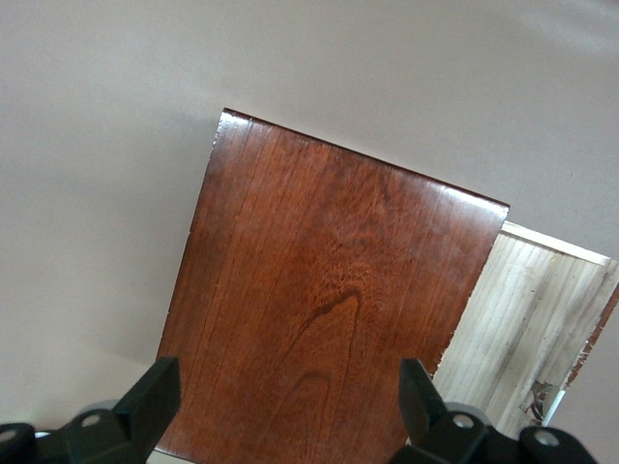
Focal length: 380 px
In this image, which is closer: the point at (579,434) or the box @ (330,309)?
Answer:
The box @ (330,309)
Which has more distance from the camera: the point at (48,435) or the point at (174,168)?
Answer:
The point at (174,168)
Distance, the point at (48,435) to the box @ (330,309)? (in centimetres)
Answer:
25.2 cm
Can you tell how far the point at (323,264) is from the camera? (in centimetres)
Answer:
33.5 cm
Which is the more distant of the point at (417,116) and the point at (503,412)?
Answer:
The point at (417,116)
What is the distance between the point at (579,434) and the point at (328,116), measured point to point? (in centimetres)
Answer:
62.7 cm
What's the as-the-crow-flies distance from the point at (323,264) to the point at (503,412)? (in centimetres)
Answer:
28.9 cm
Please report the distance between the lens and the point at (328,116). (in centimetres)
Answer:
51.3 cm
